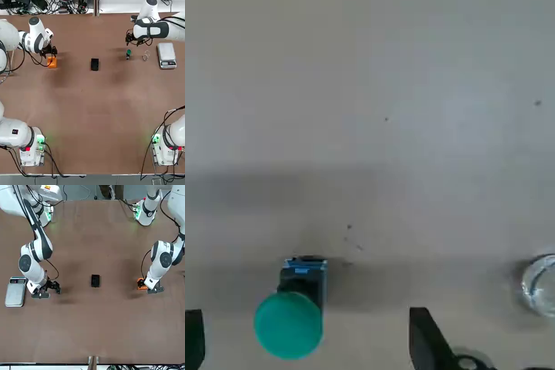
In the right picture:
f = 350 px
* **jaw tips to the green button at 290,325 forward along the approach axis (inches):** 1
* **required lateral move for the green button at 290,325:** left
